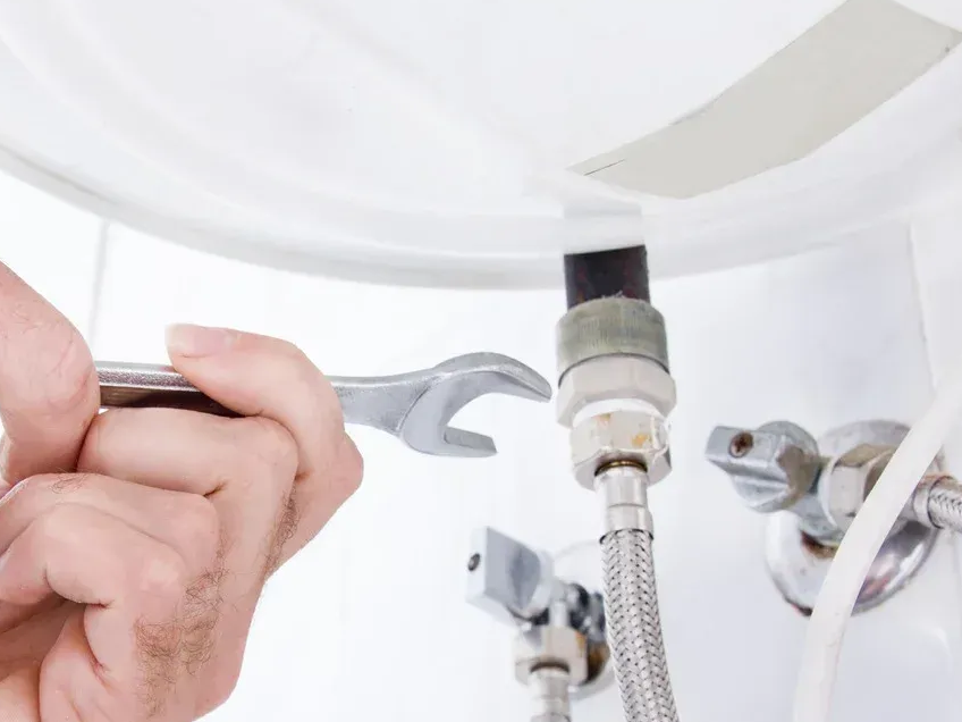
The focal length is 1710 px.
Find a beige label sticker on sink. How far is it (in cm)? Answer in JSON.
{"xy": [786, 102], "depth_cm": 35.3}
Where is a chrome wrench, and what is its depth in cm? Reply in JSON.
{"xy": [361, 396], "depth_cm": 40.6}
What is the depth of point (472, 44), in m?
0.35
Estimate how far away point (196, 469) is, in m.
0.38
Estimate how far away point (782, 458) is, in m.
0.44
